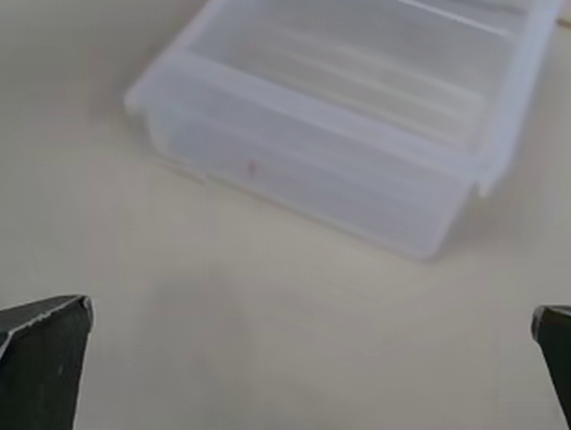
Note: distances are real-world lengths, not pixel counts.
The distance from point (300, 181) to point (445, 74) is 3 inches.
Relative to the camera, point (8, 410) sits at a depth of 3 inches.
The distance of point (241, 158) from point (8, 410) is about 6 inches.
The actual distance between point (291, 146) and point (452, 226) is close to 2 inches.
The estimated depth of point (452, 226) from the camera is 9 inches.
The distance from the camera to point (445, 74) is 10 inches.
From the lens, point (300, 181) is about 8 inches away.
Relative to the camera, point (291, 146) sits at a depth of 8 inches.
